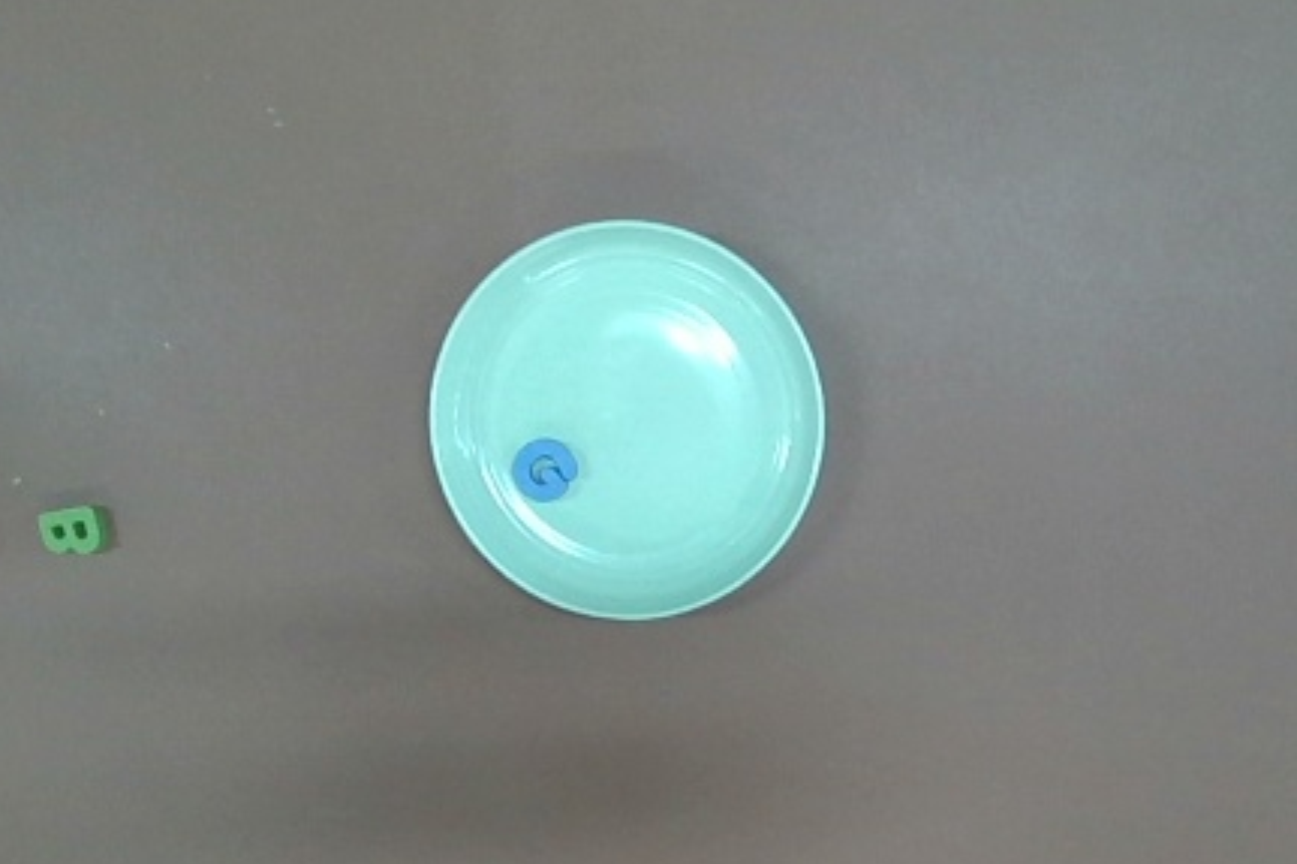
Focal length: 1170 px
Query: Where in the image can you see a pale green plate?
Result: (678, 383)
